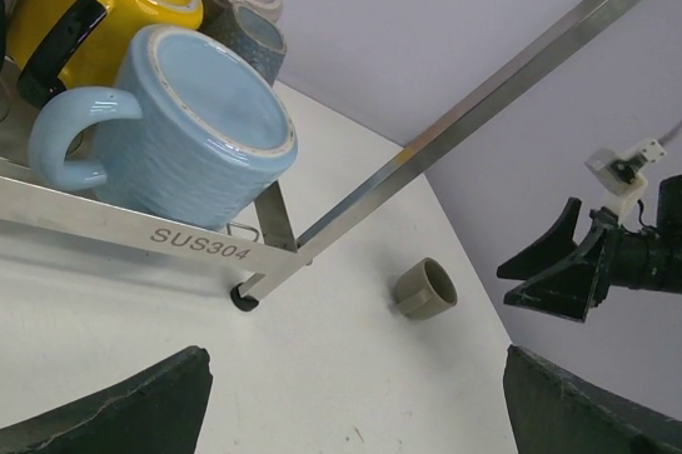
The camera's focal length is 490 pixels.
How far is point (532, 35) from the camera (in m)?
0.813
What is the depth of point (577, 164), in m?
0.811
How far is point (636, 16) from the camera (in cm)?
77.1
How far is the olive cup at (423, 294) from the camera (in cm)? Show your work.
Actual size ≈ 6.1 cm
Edge pixels: (409, 269), (435, 315)
Size in pixels = √((435 − 409)² + (315 − 269)²) = 53 px
Depth = focal length × actual size / size in pixels = 490 × 6.1 / 53 = 56.4 cm
